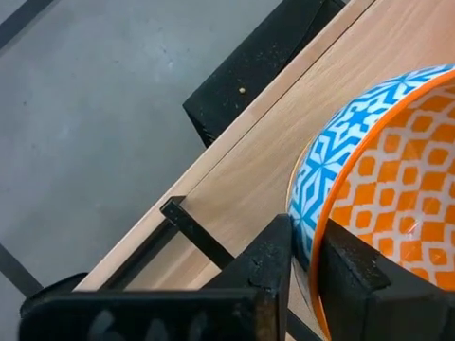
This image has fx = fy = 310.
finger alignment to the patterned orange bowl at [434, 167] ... Right: 6.9 cm, up: 0.7 cm.
